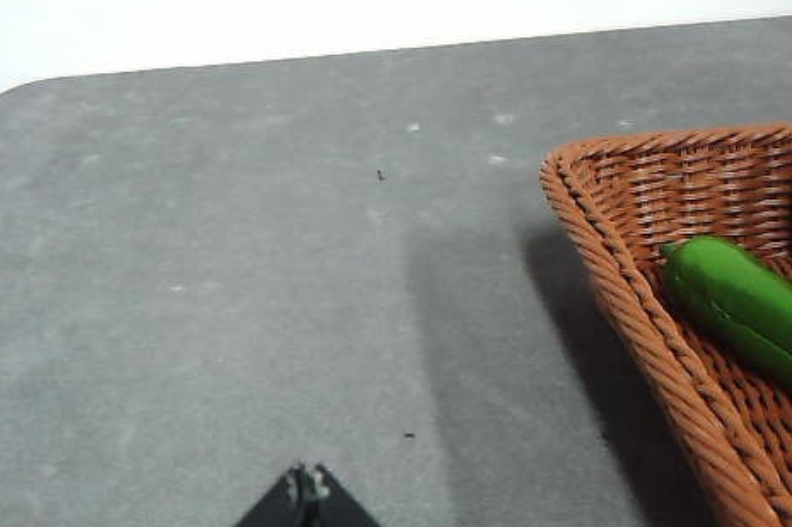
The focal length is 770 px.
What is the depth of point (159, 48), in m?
0.727
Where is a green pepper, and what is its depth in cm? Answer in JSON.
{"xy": [784, 335], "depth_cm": 28.0}
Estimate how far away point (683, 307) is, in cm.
32.6
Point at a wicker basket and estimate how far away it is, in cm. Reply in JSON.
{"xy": [625, 193], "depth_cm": 36.4}
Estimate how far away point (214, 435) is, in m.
0.314
